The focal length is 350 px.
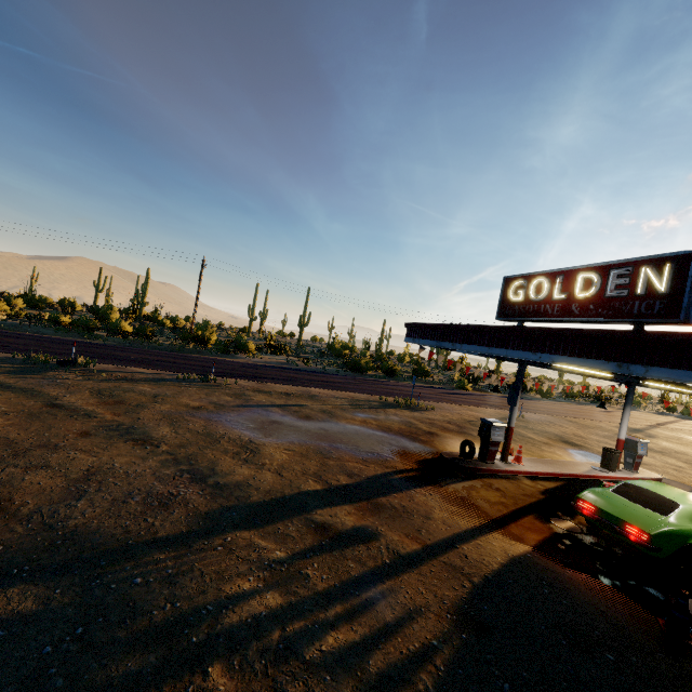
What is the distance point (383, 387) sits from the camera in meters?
27.2

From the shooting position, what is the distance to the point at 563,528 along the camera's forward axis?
8.76m

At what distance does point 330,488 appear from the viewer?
8.63 meters

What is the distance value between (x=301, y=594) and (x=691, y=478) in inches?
837

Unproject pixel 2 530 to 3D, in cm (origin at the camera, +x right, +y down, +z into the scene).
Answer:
(-534, 287, 538)

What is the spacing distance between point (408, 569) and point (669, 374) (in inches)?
213

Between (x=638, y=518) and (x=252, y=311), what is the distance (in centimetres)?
5995

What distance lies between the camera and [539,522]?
8805 mm

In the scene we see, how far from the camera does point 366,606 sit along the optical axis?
5047mm

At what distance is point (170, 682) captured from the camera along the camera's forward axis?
357cm

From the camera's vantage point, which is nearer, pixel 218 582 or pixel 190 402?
pixel 218 582

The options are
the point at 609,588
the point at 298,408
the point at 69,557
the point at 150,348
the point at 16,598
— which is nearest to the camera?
the point at 16,598

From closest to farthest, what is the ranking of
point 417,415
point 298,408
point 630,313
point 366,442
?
point 630,313 → point 366,442 → point 298,408 → point 417,415

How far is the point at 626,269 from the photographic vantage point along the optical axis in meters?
8.41

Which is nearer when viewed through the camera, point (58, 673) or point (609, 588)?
point (58, 673)

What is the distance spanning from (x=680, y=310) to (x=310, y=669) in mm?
9333

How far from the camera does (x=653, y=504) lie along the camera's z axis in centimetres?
805

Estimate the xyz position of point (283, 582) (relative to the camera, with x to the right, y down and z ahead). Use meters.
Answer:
(-0.94, 3.57, 5.23)

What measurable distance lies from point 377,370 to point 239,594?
35.1 m

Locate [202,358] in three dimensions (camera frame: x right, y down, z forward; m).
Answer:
(-10.93, 0.95, 26.39)

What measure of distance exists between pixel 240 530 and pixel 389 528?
304cm

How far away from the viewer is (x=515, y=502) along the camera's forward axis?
9875 millimetres

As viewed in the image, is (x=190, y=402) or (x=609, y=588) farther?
(x=190, y=402)
